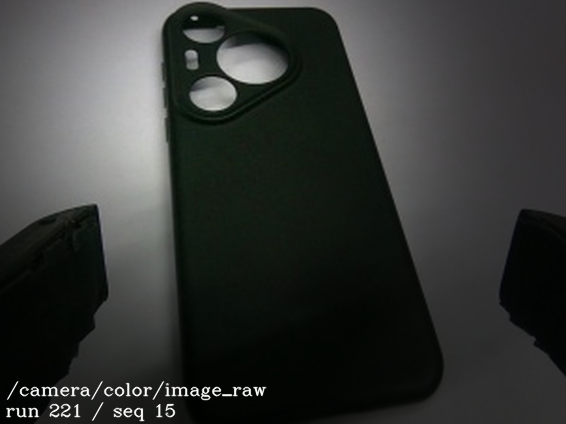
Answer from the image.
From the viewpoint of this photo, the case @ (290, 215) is 13.6 cm away.
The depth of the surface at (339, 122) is 15.6 cm.
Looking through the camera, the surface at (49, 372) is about 6.9 cm away.
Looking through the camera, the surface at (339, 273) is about 13.0 cm away.
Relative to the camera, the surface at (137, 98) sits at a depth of 16.0 cm.
